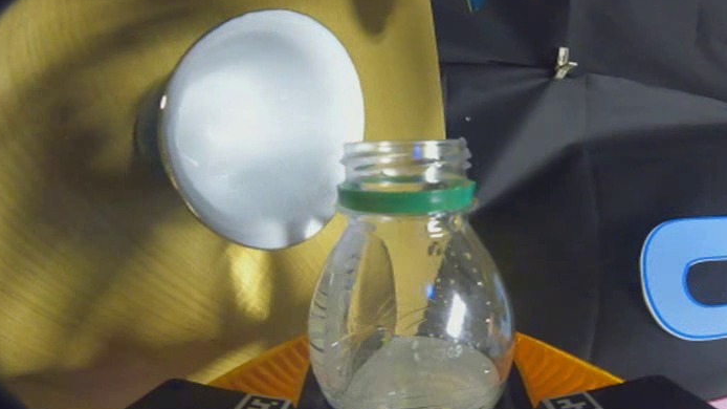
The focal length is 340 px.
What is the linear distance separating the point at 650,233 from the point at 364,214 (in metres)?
0.53

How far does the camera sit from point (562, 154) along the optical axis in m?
0.54

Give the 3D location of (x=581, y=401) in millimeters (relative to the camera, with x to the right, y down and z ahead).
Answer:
(55, 60, 59)

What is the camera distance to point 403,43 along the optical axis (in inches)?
10.93

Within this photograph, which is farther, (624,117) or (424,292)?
(624,117)

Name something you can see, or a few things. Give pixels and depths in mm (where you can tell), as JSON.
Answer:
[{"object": "teacup", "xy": [259, 124]}, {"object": "uncapped bottle", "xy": [411, 292], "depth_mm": 80}]

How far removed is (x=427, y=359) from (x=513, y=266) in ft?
1.65

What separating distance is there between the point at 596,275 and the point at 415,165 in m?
0.49

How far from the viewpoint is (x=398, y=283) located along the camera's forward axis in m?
0.08

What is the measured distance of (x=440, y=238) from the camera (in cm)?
8.3

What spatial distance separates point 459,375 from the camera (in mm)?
77

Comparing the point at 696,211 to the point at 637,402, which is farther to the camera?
the point at 696,211

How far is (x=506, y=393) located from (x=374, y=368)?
0.144ft

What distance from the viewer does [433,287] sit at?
0.08 meters

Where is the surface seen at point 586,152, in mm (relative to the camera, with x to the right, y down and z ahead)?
(406, -112, 509)

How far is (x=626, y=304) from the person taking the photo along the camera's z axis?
1.167 ft

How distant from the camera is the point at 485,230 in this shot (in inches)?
23.10

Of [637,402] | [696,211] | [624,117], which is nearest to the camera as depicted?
[637,402]
